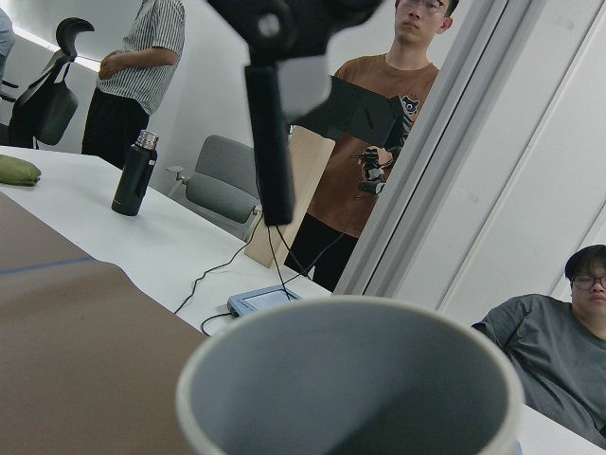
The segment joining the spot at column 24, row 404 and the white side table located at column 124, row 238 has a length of 26.8 inches.
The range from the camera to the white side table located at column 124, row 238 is 40.5 inches.
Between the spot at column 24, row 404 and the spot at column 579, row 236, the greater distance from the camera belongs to the spot at column 579, row 236.
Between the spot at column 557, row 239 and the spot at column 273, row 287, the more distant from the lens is the spot at column 557, row 239.
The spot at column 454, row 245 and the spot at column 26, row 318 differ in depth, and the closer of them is the spot at column 26, row 318.
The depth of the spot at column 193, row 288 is 37.0 inches.
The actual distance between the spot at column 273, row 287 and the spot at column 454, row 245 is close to 59.0 inches.
